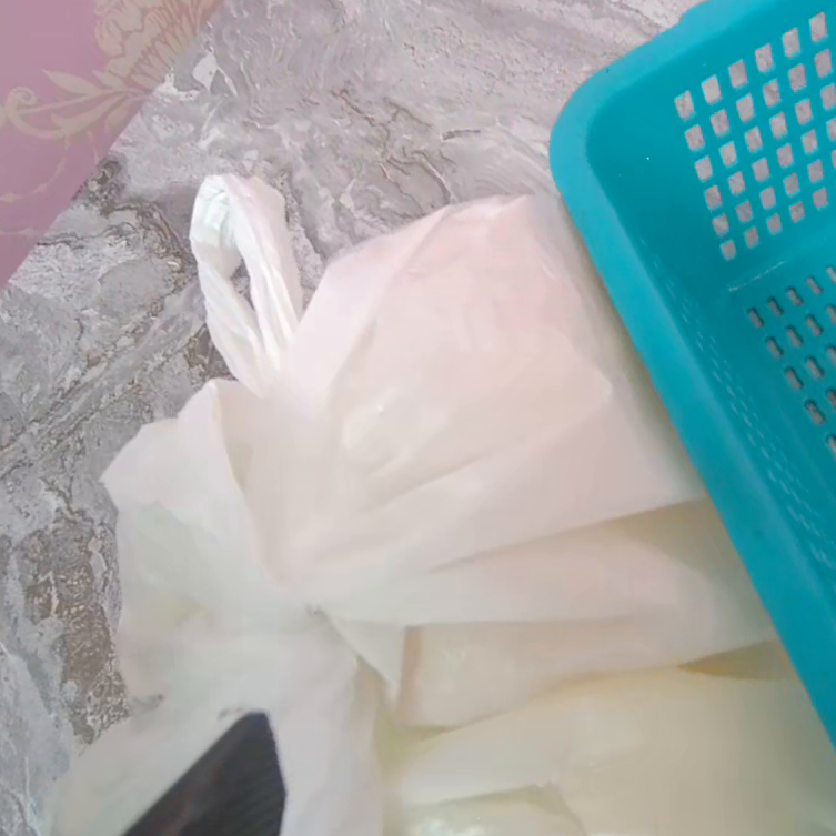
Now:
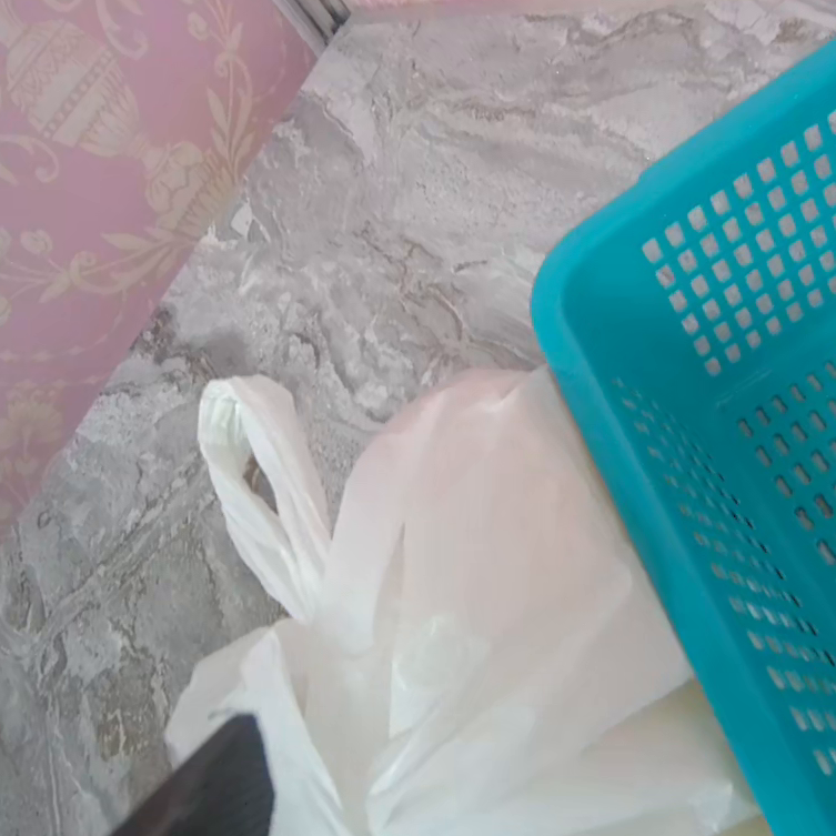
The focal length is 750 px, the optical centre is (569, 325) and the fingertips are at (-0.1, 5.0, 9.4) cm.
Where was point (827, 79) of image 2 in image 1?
out of view
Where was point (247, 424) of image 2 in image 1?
[236, 219]
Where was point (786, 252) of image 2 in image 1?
[823, 128]
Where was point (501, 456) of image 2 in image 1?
[491, 253]
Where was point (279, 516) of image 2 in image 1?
[253, 305]
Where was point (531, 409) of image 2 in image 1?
[532, 219]
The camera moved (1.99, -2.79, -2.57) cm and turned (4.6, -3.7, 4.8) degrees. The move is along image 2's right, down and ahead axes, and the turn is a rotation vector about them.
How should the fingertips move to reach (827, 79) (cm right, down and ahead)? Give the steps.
Same point in image 1: out of view, so can't triangulate
Estimated depth ≈ 27.5 cm
Right of the camera ≈ 9.5 cm
Down from the camera ≈ -8.5 cm
From the fingertips = (right, down, depth) - fingertips = (9.5, -8.5, 27.5) - (-0.1, 5.0, 9.4) = (9.6, -13.5, 18.1) cm
Would the fingertips close on that exact spot? no
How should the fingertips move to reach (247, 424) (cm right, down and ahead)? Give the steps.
Same point in image 1: (236, 219)
Lens distortion: small, but non-square pixels can throw off triangulation
Estimated depth ≈ 23.9 cm
Right of the camera ≈ -10.3 cm
Down from the camera ≈ 3.0 cm
From the fingertips = (right, down, depth) - fingertips = (-10.3, 3.0, 23.9) - (-0.1, 5.0, 9.4) = (-10.2, -2.0, 14.5) cm
Would the fingertips close on that exact spot? no
